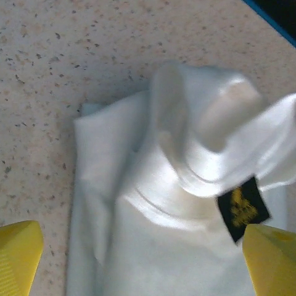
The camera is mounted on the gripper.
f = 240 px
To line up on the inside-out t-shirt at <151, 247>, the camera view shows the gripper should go down.
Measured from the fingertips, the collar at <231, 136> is 3.2 inches away.
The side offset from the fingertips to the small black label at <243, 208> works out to 2.5 inches to the right.
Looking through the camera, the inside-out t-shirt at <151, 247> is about 5.7 inches away.
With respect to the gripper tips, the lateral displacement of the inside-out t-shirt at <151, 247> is 0.2 inches to the right.
